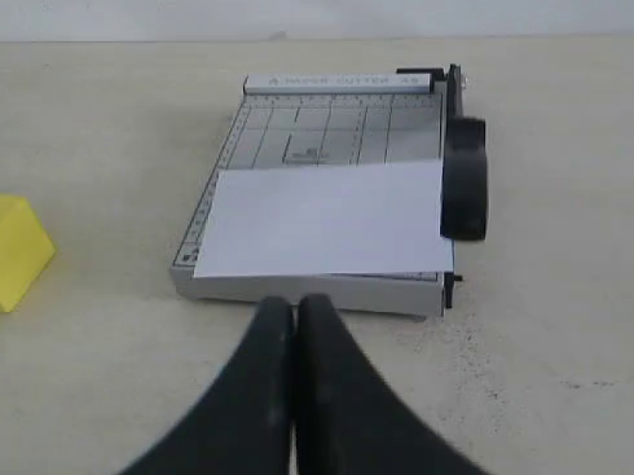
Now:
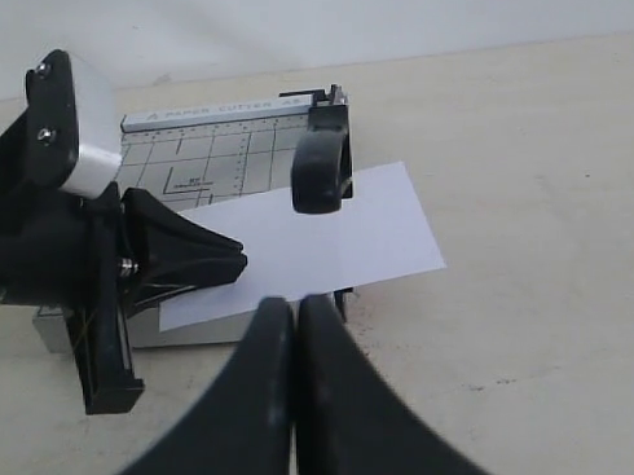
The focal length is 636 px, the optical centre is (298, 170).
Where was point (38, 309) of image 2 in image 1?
[173, 259]
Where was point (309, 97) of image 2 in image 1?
[427, 77]
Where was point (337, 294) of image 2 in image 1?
[446, 276]
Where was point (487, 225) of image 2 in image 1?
[596, 226]
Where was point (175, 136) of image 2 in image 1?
[294, 103]
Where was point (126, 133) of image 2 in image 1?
[247, 95]
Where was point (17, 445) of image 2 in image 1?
[152, 376]
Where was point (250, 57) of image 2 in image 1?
[365, 23]
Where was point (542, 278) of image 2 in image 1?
out of view
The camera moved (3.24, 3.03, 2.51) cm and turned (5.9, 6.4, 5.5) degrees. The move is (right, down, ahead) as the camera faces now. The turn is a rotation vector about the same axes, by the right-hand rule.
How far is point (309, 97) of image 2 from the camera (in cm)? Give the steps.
In image 1: (427, 77)
Lens distortion: small
With the camera's turn undone = (427, 77) rotated by (-5.9, -6.4, -5.5) degrees = (347, 136)
Parallax in y = 136 - 97 = 39 px
Pixels from centre = 136 - 170 = -34 px
Depth = (focal length · move down - pixels from centre · move ahead) / parallax = (636 · 3.03 - (-34) · 2.51) / 39 = (1927.08 - (-85.34)) / 39 = 2012.42 / 39 = 51.6 cm
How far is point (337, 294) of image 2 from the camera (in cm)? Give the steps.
In image 1: (446, 276)
Lens distortion: small
With the camera's turn undone = (446, 276) rotated by (-5.9, -6.4, -5.5) degrees = (388, 330)
Parallax in x = 388 - 337 = 51 px
Pixels from centre = 388 - 298 = 90 px
Depth = (focal length · move right - pixels from centre · move ahead) / parallax = (636 · 3.24 - 90 · 2.51) / 51 = (2060.64 - 225.9) / 51 = 1834.74 / 51 = 36.0 cm
